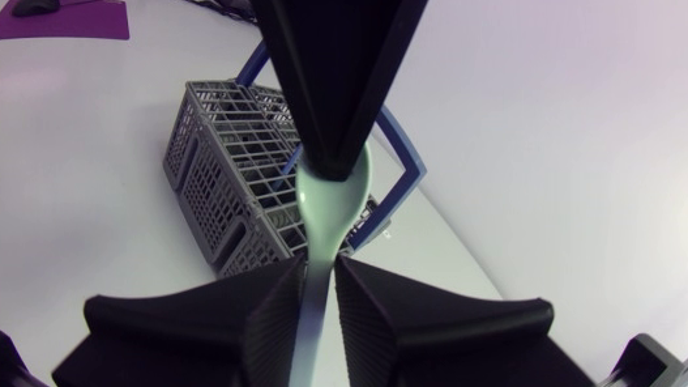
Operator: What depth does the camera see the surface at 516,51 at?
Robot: 21.9 in.
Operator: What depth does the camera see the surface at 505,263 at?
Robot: 26.4 in.
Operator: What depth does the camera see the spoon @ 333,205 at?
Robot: 3.8 in.
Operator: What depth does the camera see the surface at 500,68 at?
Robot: 23.2 in.
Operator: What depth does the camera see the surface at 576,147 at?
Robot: 20.7 in.
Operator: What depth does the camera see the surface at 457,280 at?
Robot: 22.6 in.
